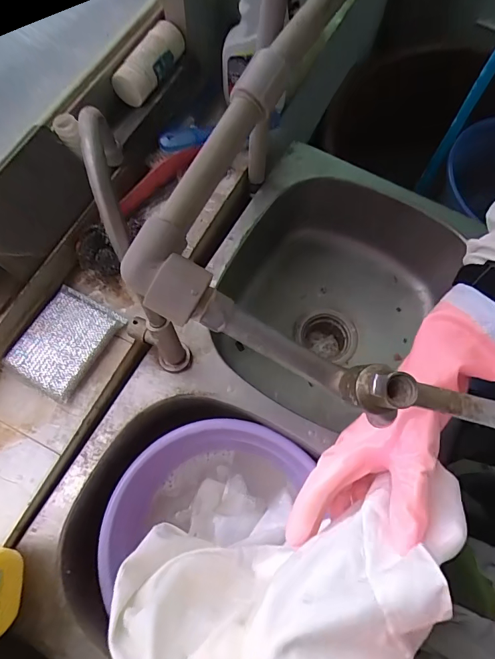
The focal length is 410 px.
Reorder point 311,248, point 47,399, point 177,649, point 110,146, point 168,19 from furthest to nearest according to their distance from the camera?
point 311,248 → point 168,19 → point 47,399 → point 110,146 → point 177,649

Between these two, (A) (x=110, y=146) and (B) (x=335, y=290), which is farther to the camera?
(B) (x=335, y=290)

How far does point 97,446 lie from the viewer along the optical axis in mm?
497

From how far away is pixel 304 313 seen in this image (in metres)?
0.749

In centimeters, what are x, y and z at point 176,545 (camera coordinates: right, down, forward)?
(-7.6, 23.1, 44.2)

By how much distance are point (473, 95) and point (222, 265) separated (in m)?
0.513

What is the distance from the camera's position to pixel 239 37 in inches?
22.68

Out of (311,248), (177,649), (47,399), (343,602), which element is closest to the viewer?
(343,602)

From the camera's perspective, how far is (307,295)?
749 mm

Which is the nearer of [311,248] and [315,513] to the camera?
[315,513]

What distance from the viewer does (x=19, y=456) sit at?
18.67 inches

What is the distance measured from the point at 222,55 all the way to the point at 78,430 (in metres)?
0.546

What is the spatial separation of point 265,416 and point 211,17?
21.08 inches

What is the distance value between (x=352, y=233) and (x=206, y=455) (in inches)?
17.33

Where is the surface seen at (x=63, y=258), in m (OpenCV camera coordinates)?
(-0.237, -0.091, 0.530)

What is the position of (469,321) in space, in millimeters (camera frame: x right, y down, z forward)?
(187, -7, 349)

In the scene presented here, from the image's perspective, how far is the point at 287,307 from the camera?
2.446 ft

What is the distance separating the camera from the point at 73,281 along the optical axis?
1.810ft

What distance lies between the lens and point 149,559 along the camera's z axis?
41.9 centimetres

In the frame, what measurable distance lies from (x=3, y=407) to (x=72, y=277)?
0.600 feet

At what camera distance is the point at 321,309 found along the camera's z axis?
0.746 meters

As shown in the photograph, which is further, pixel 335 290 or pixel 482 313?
pixel 335 290
